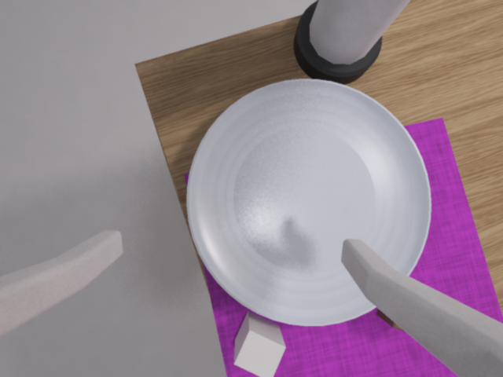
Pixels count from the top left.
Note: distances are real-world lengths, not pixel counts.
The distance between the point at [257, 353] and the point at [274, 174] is 6.3 in.
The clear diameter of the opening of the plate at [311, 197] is 9.0 in.
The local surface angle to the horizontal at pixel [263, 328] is 90°.
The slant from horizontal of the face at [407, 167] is 31°.
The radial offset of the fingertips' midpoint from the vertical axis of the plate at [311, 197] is 3.0 in.
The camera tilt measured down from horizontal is 84°.
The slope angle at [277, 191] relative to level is 0°.
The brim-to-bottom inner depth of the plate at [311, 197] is 0.9 in.
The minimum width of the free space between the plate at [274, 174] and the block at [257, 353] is 0.4 in.
